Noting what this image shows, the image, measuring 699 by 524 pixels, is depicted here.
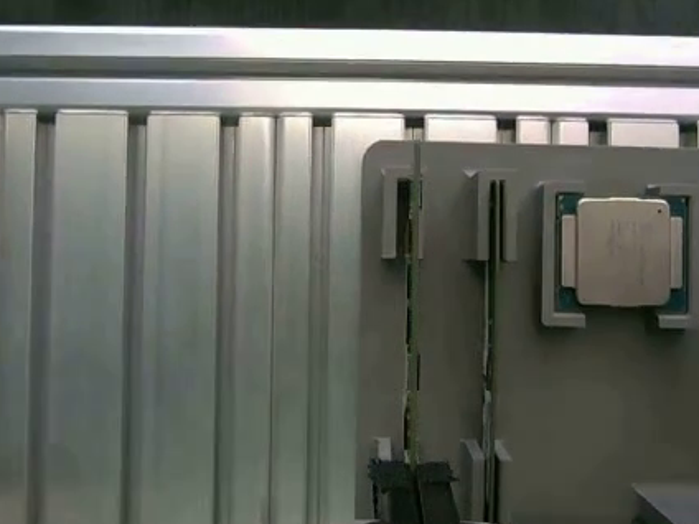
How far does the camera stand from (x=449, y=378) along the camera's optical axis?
26.8cm

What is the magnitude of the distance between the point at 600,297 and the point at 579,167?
0.184 ft

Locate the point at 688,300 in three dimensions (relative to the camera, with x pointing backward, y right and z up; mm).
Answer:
(-255, 137, -16)

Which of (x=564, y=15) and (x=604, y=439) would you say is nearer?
(x=604, y=439)

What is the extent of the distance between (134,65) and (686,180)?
0.800ft

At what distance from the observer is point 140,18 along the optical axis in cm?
112.3

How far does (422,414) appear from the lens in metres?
0.27

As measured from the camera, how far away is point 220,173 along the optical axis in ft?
0.93

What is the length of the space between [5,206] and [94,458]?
11.4 cm

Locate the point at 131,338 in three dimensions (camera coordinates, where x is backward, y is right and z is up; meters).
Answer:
(-0.283, -0.093, -0.033)

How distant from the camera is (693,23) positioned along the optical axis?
1.11 m

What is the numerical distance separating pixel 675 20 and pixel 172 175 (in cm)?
112.7

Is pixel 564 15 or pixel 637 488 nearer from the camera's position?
pixel 637 488

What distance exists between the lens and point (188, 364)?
28.1 cm

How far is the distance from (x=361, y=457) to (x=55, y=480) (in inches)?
5.16

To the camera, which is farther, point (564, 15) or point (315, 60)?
point (564, 15)

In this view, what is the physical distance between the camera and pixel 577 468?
26.7 centimetres

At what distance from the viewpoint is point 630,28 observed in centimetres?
111.0

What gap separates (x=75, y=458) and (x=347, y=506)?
0.384 ft

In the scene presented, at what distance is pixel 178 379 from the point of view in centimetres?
28.1

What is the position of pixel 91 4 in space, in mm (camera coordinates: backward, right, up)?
(-1126, -447, 448)
